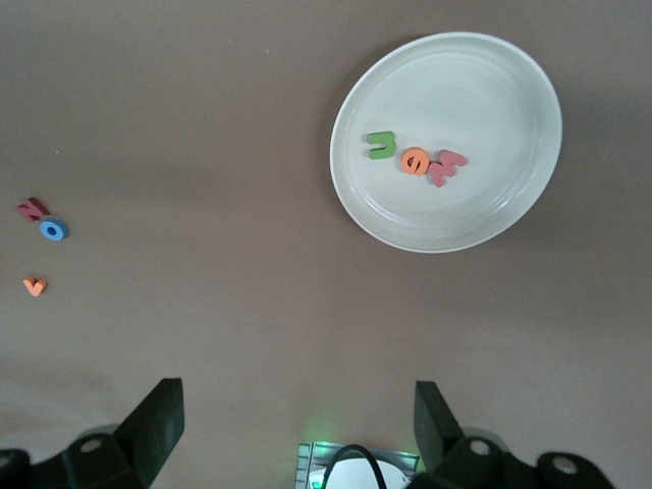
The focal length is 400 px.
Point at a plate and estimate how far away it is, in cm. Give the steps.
Location: (465, 94)
Edge pixels: (361, 226), (530, 57)
Apparent size = √((530 - 361)² + (226 - 57)²) = 239 px
Physical size ≈ 19.8 cm
Distance = focal length × physical size / apparent size = 400 × 19.8 / 239 = 33.1 cm
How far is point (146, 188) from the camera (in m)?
0.411
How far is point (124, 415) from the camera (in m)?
0.628
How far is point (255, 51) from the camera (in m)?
0.334
